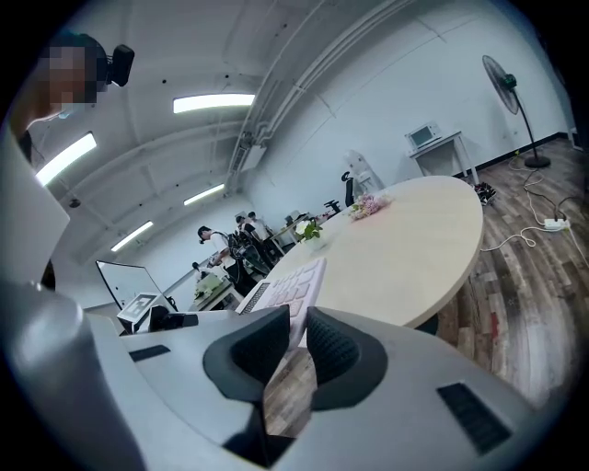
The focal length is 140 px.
Could you estimate how far the surface at [398, 179] is from the camera (centimeters)?
227
Need depth of the surface at [352, 152] from the camera. Report lengths in centimeters.
243
Please report the distance between the lens and the surface at [290, 184]. Report lengths in centimeters.
404
Is the surface at [225, 291] more remote from the camera than the surface at [386, 206]?
yes
